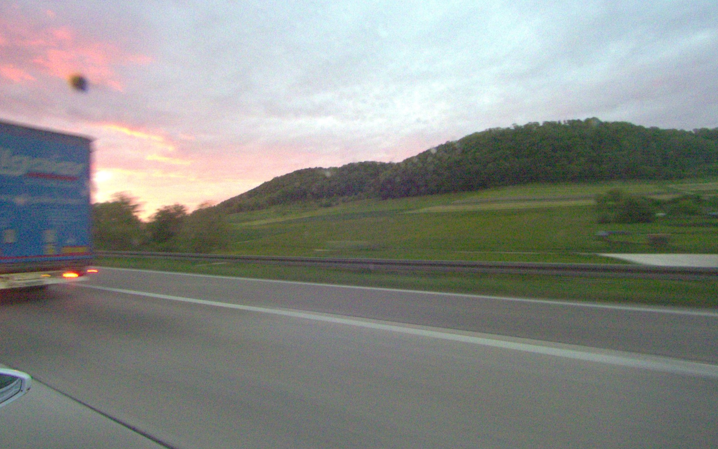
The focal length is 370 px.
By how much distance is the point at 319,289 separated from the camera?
10.2 metres

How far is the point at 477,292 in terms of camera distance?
9563mm

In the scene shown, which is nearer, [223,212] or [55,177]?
[55,177]

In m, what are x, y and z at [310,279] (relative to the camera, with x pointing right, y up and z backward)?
(-1.61, -1.75, -12.33)

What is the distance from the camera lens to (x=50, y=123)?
8160mm

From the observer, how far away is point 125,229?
27403mm

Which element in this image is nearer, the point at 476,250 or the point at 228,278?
the point at 228,278

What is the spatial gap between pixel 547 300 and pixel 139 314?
336 inches

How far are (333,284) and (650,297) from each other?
7834 mm

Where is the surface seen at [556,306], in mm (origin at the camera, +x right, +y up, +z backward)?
(4072, -1629, -7607)

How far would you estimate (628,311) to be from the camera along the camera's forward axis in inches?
279

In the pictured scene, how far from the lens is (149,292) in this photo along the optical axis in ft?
32.0

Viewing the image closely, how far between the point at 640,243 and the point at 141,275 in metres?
76.4

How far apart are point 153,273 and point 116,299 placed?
6403 millimetres

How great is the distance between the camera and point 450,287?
395 inches

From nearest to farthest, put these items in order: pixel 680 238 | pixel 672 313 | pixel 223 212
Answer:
pixel 672 313
pixel 223 212
pixel 680 238

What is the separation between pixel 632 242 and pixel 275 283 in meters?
81.2

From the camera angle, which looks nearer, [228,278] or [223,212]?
[228,278]

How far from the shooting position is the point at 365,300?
831 cm

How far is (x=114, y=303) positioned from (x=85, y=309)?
77 centimetres

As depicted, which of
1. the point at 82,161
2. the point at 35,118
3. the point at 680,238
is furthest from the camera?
the point at 680,238

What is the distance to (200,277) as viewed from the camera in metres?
13.2

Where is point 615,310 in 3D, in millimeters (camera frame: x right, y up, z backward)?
(5000, -1605, -7175)
